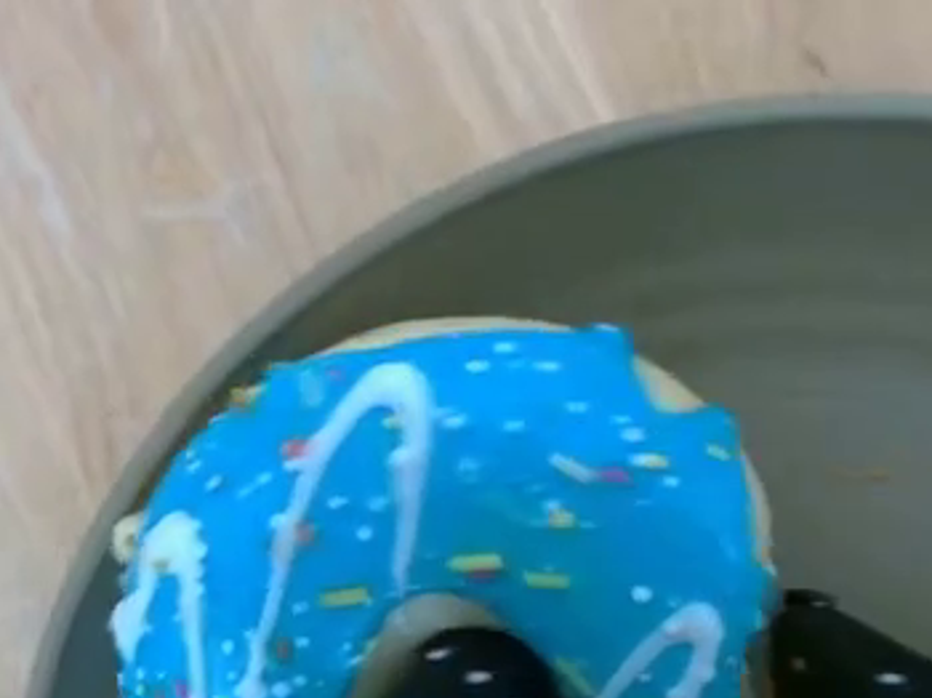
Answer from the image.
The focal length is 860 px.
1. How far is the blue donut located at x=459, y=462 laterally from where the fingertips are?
0.9 in left or so.
